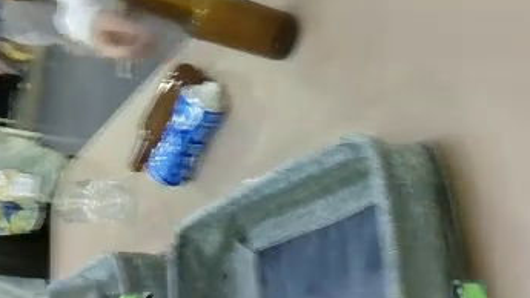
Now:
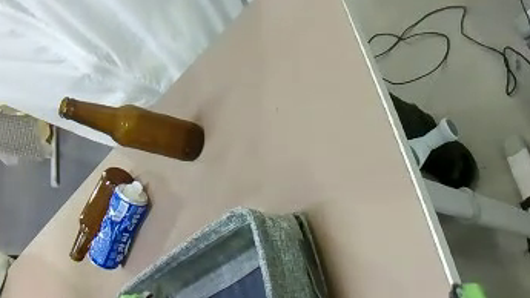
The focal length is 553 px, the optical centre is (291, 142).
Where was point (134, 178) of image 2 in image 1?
[208, 78]
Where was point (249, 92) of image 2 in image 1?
out of view
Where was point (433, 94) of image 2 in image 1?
out of view
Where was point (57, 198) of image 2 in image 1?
[126, 90]
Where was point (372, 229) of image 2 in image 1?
out of view
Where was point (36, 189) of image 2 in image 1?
[104, 80]
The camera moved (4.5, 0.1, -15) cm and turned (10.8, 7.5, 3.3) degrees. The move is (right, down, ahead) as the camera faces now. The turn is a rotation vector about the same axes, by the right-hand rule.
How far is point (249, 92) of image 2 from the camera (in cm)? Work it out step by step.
In image 1: out of view, so can't triangulate
Depth ≈ 67.8 cm
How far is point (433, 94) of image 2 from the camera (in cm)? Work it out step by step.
In image 1: out of view, so can't triangulate
Depth ≈ 153.7 cm
